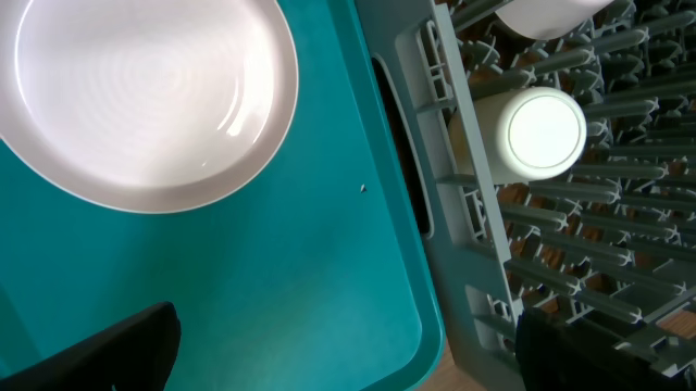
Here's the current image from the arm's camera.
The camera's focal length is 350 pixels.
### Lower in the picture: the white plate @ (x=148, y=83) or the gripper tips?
In the picture, the gripper tips appear lower than the white plate @ (x=148, y=83).

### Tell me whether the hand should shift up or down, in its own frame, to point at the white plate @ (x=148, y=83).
You'd move up.

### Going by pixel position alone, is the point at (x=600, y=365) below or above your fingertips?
The point at (x=600, y=365) appears below the fingertips in the photo.

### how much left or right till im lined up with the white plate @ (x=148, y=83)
Roughly 0.137 m to the left.

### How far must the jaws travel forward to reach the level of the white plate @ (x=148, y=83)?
Close to 0.179 m.

